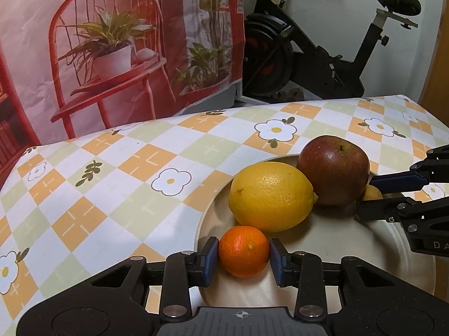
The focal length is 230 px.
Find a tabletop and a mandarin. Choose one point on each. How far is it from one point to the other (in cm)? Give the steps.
Tabletop: pixel (124, 177), depth ≈ 24.2 cm
Mandarin: pixel (243, 250), depth ≈ 13.8 cm
Gap in the image plane ≈ 14.6 cm
Depth gap = 24.2 - 13.8 = 10.4 cm
Total distance = sqrt(gap in the image plane^2 + depth gap^2) = sqrt(14.6^2 + 10.4^2) = 17.9 cm
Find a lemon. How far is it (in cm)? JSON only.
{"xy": [271, 196], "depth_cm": 15.7}
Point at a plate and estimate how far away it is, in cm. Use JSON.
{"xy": [340, 242], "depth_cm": 18.1}
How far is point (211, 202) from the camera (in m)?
0.18
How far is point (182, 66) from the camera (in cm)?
80.3
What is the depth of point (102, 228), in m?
0.19
